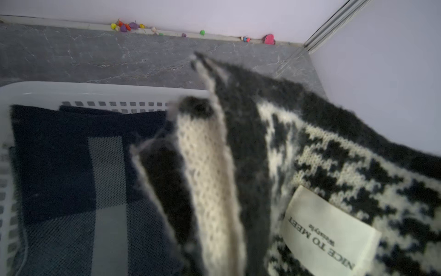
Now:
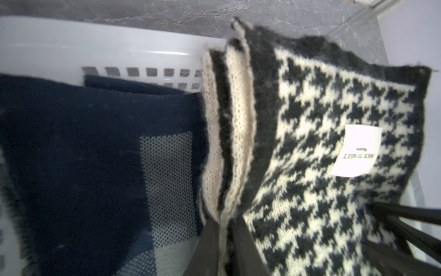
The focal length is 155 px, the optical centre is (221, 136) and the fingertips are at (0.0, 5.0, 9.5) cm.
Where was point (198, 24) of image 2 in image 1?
[160, 76]
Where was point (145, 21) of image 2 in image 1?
[122, 78]
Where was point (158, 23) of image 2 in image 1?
[131, 78]
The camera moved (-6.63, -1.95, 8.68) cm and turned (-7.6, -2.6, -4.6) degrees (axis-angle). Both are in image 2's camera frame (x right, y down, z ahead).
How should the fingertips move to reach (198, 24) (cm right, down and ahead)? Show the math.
Same point in image 1: (160, 76)
Lens distortion: small
Corrected for the turn = (160, 76) rotated by (7.6, 2.6, 4.6) degrees = (170, 47)
Shift in x = 170 - 198 = -28 px
Pixels from centre = 170 - 221 = -51 px
Depth = (focal length * move right - pixels from centre * move ahead) / shift = (155 * (-6.63) - (-51) * 8.68) / (-28) = (-1027.65 - (-442.68)) / (-28) = -584.97 / (-28) = 20.9 cm
Right of the camera: about -3.2 cm
Down from the camera: about -14.1 cm
Offset = (right, down, depth) - fingertips = (-3.2, -14.1, 20.9) - (0.0, 5.0, 9.5) = (-3.2, -19.1, 11.4) cm
Between the fingers? no
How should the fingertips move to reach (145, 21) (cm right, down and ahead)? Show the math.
Same point in image 1: (122, 78)
Lens distortion: small
Corrected for the turn = (122, 78) rotated by (7.6, 2.6, 4.6) degrees = (132, 47)
Shift in y = 47 - 21 = 26 px
Pixels from centre = 47 - 136 = -89 px
Depth = (focal length * move down - pixels from centre * move ahead) / shift = (155 * (-1.95) - (-89) * 8.68) / 26 = (-302.25 - (-772.52)) / 26 = 470.27 / 26 = 18.1 cm
Right of the camera: about -8.8 cm
Down from the camera: about -12.6 cm
Offset = (right, down, depth) - fingertips = (-8.8, -12.6, 18.1) - (0.0, 5.0, 9.5) = (-8.8, -17.6, 8.6) cm
Between the fingers? no
